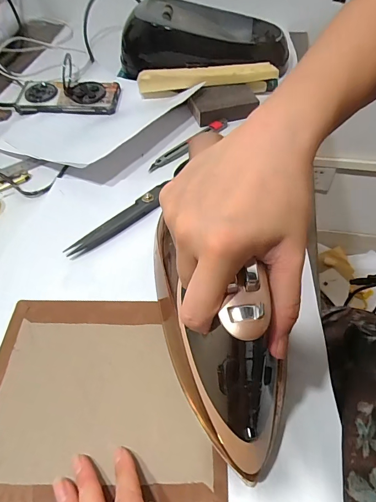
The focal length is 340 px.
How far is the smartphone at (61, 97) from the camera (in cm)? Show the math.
Edge pixels: (16, 99), (119, 99)
Real span across the view ≈ 17.9 cm
Apparent span = 119 − 16 = 103 px
Depth = focal length × real span / apparent span = 340 × 17.9 / 103 = 59.1 cm
